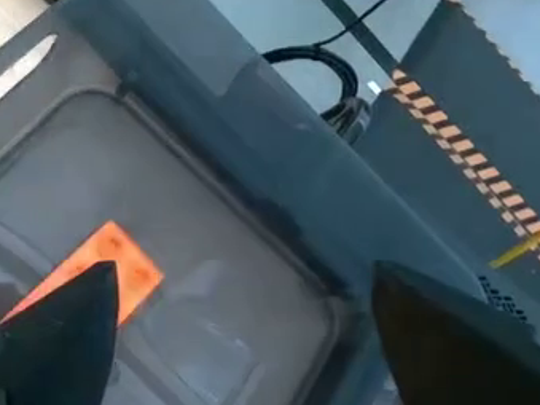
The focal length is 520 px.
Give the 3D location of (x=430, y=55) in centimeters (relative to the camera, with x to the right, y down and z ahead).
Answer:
(49.6, -46.4, 169.5)

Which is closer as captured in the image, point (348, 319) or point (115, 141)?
point (115, 141)

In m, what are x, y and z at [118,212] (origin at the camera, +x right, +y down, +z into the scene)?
(-0.067, 0.005, 0.220)

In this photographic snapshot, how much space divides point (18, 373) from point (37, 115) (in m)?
0.17

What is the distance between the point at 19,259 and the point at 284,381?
0.436ft

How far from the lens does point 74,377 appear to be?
0.08 meters

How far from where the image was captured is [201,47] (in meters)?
0.17

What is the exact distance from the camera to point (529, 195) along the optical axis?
1.81 metres

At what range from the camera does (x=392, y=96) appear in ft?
5.11

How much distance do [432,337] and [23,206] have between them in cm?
17.0

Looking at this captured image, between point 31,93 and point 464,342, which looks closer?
point 464,342

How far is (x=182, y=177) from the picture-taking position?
239mm

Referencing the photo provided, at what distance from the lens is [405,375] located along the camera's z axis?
9.7 cm

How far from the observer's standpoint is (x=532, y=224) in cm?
178.4

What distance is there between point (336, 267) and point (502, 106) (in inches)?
70.42

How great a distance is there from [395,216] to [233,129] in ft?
0.23

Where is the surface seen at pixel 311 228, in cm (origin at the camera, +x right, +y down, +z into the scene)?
(1.7, 1.2, 23.5)

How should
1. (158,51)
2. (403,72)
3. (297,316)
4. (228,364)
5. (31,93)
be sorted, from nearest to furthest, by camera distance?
(158,51) < (31,93) < (228,364) < (297,316) < (403,72)

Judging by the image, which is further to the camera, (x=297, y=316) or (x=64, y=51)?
(x=297, y=316)

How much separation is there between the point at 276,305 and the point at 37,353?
19.4 centimetres

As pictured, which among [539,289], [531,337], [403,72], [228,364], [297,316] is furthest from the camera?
[539,289]

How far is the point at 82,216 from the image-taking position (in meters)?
0.21

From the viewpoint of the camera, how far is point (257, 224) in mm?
252
